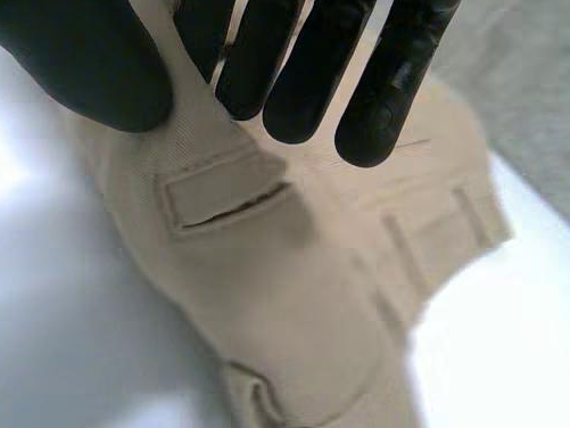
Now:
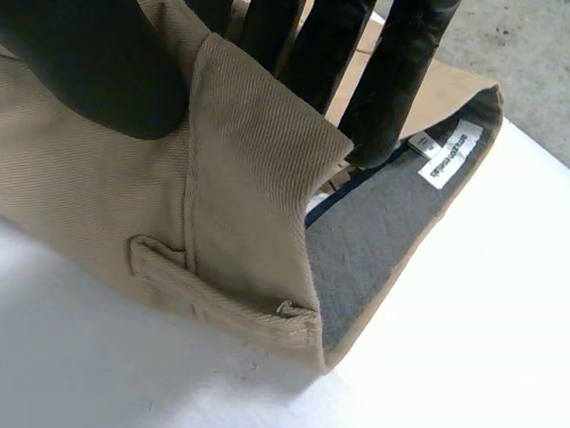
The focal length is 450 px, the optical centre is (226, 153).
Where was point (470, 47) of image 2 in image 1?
[549, 162]
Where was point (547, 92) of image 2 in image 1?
out of view
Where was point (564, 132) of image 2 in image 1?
out of view
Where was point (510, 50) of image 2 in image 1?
out of view
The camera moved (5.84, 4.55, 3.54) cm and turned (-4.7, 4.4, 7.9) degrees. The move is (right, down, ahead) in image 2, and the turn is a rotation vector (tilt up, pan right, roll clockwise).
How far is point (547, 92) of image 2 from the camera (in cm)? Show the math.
In image 1: out of view, so can't triangulate
Estimated depth ≈ 54.8 cm
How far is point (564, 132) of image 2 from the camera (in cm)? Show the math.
In image 1: out of view, so can't triangulate
Estimated depth ≈ 54.8 cm
